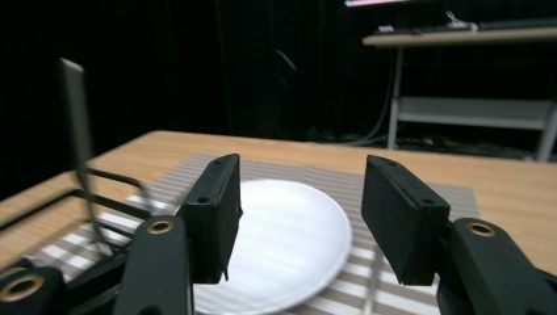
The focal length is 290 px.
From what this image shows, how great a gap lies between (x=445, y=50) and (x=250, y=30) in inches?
43.50

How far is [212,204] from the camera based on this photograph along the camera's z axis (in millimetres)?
69

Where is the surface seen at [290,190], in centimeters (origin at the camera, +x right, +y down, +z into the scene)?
(1.7, 4.3, 37.0)

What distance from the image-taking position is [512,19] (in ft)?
4.722

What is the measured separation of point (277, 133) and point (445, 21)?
1118mm

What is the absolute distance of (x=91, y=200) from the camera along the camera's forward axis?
0.161 meters

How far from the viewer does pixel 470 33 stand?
3.817 feet

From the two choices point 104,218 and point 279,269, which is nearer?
point 279,269

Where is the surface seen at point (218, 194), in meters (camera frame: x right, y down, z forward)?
(-0.015, 0.010, 0.074)

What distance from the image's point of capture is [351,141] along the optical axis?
2.020m

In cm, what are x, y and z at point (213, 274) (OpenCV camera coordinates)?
(-1.6, 3.0, 7.3)

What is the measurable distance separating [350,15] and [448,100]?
2.617 ft

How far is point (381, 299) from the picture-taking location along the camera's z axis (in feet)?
0.763

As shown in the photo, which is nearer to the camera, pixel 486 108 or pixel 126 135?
pixel 126 135

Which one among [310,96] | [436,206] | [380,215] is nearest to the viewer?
[436,206]

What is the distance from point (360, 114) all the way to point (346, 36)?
0.533m

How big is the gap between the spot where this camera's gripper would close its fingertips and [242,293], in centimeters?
17.8

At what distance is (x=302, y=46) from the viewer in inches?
72.92

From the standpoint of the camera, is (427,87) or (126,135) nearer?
(126,135)

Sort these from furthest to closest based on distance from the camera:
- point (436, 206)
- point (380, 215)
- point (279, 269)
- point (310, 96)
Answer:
point (310, 96)
point (279, 269)
point (380, 215)
point (436, 206)

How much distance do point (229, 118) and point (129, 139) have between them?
0.504 m

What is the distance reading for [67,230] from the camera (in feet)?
1.183

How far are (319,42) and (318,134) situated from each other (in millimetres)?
653

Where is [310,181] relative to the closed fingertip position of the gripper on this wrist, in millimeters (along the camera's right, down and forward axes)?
(38, 29, 299)

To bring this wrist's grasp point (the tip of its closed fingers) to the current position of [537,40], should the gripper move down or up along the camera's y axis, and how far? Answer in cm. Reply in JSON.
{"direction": "up", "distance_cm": 43.5}

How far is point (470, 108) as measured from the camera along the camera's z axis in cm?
151.6

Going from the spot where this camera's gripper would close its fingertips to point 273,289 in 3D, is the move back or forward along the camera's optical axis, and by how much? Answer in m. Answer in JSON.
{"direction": "forward", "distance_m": 0.133}
